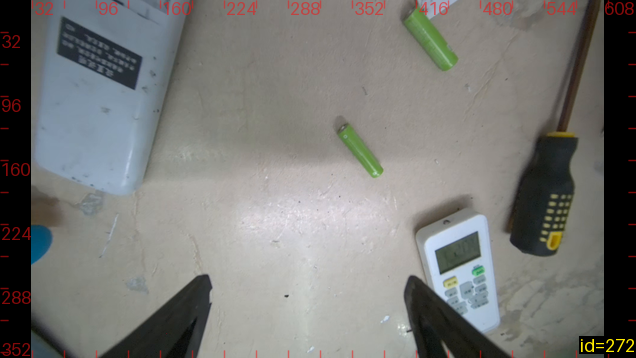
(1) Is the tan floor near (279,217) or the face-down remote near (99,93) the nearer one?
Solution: The face-down remote.
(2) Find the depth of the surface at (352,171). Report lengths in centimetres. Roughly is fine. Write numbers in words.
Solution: Fifteen centimetres.
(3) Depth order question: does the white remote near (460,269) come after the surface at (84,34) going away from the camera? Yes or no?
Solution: Yes.
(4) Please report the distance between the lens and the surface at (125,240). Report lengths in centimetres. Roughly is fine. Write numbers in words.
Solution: Fifteen centimetres.
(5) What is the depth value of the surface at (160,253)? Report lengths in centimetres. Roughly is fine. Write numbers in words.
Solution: Sixteen centimetres.
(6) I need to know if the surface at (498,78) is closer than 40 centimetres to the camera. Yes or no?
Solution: Yes.
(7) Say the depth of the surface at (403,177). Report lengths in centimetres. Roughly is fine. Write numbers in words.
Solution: Sixteen centimetres.
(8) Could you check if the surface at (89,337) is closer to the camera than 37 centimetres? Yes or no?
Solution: Yes.
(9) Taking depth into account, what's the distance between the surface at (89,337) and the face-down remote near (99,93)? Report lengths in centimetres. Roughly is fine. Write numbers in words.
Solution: Twenty centimetres.
